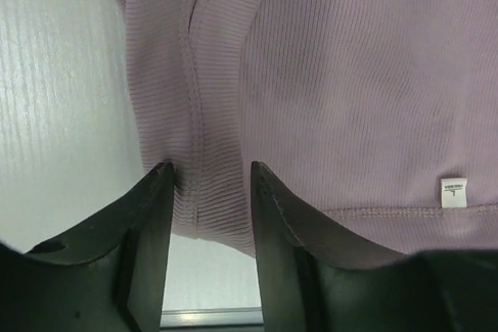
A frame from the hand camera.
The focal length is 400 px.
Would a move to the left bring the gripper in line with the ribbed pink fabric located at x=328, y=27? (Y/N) N
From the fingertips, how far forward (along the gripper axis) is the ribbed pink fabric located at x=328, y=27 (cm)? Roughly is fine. about 5 cm
